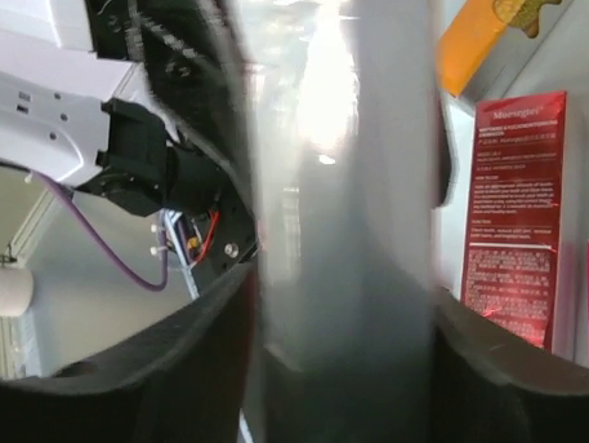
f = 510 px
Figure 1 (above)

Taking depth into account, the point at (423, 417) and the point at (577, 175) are 26cm apart.
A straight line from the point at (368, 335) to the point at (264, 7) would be 6cm long.
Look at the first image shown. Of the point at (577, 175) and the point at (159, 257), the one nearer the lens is the point at (577, 175).
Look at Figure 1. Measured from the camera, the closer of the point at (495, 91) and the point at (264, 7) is the point at (264, 7).
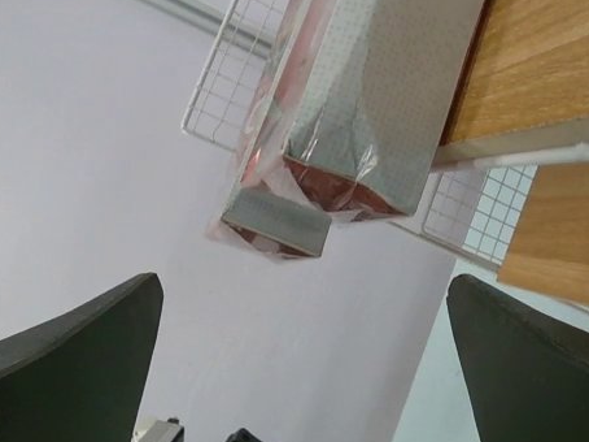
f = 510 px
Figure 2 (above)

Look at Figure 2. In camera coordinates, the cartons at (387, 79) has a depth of 13cm.
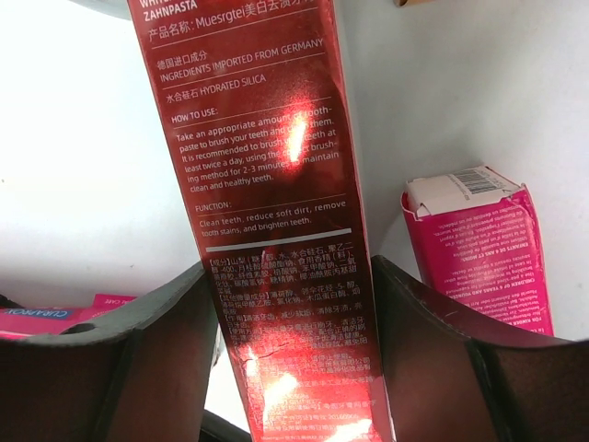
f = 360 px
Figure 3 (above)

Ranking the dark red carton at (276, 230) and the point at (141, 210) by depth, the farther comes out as the point at (141, 210).
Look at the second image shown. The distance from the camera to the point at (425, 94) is 13cm.
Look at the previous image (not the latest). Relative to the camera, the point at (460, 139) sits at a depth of 13cm.
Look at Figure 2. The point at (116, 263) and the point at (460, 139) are 70cm apart.
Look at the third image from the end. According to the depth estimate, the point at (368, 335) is 9cm from the camera.
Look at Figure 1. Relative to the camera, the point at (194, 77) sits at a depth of 15cm.
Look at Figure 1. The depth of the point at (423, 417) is 9cm.
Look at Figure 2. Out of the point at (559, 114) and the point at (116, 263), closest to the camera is the point at (559, 114).
